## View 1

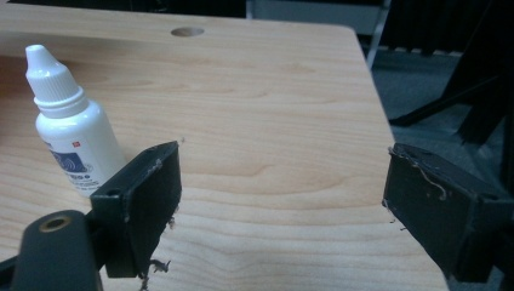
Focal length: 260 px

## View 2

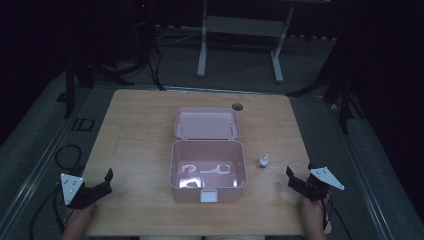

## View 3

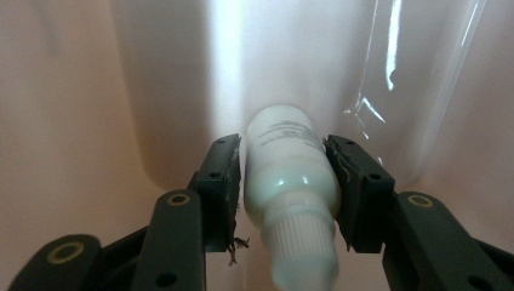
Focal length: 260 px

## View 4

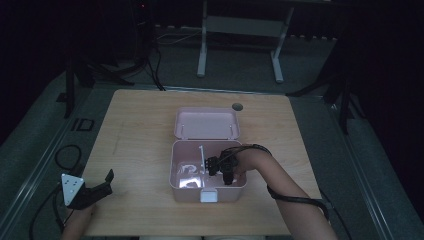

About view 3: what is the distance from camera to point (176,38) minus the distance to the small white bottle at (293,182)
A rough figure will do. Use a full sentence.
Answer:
The camera's distance to point (176,38) is greater than its distance to the small white bottle at (293,182) by 3 cm.
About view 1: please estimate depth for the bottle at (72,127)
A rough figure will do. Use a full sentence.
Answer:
The camera is separated from the bottle at (72,127) by 13 cm.
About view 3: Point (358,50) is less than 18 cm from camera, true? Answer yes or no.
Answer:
Yes
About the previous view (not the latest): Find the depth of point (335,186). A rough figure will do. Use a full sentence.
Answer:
Relative to the camera, point (335,186) sits at a depth of 8 cm.
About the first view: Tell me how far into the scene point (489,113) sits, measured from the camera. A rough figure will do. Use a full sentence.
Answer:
As far as I can tell, point (489,113) is 94 cm from the camera.
